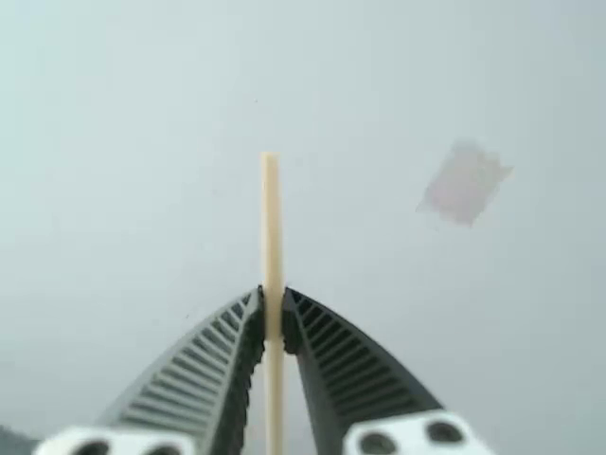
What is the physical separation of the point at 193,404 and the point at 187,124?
0.803 ft

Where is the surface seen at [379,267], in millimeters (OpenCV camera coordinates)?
(68, 34, 372)

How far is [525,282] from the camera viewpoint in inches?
15.81

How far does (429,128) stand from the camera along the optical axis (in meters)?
0.324

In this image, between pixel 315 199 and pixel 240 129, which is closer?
pixel 240 129

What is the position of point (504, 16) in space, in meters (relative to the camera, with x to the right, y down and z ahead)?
(0.141, -0.147, 0.298)

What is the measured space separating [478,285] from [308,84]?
9.50 inches

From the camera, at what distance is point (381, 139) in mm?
323

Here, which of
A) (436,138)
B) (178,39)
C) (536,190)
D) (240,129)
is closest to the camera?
(178,39)

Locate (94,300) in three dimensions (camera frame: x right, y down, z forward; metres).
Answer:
(-0.166, 0.058, 0.344)

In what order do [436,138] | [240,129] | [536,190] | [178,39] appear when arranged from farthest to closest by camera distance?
1. [536,190]
2. [436,138]
3. [240,129]
4. [178,39]

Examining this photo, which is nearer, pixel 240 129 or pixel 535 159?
pixel 240 129

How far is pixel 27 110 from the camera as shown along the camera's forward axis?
0.911 ft

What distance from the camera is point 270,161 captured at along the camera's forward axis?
0.314 m

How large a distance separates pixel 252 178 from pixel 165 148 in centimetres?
6.5

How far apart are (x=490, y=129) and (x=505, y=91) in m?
0.029

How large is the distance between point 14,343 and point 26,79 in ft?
0.695

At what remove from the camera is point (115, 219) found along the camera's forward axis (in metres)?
0.318

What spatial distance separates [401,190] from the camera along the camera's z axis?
343mm

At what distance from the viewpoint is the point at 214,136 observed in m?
0.303

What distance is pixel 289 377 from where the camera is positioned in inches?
16.06

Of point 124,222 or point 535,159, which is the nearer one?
point 124,222

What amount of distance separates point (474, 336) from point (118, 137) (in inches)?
14.26
